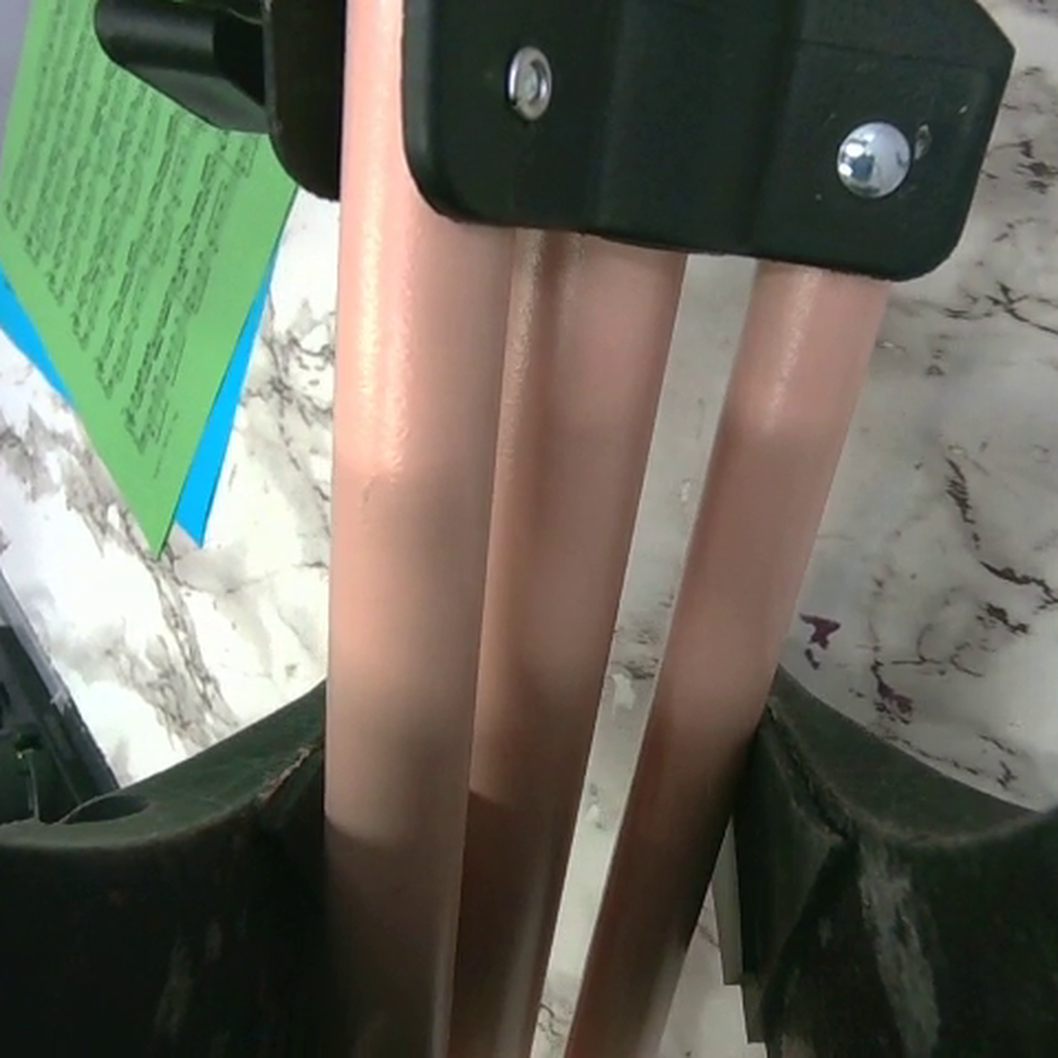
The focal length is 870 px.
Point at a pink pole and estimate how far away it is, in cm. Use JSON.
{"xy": [814, 320], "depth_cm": 8.3}
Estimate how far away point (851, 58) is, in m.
0.073
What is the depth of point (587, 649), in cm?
9.5
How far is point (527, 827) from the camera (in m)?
0.097
